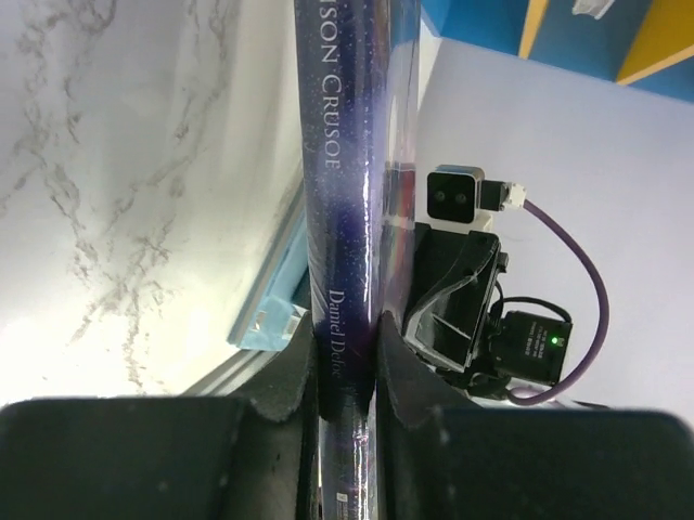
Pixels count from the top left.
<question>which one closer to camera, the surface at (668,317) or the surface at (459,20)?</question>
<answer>the surface at (459,20)</answer>
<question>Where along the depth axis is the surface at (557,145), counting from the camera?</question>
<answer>around 73.5 centimeters</answer>
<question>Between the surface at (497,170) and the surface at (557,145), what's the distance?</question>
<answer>around 10.7 centimeters</answer>
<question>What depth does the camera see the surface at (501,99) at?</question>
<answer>around 74.3 centimeters</answer>
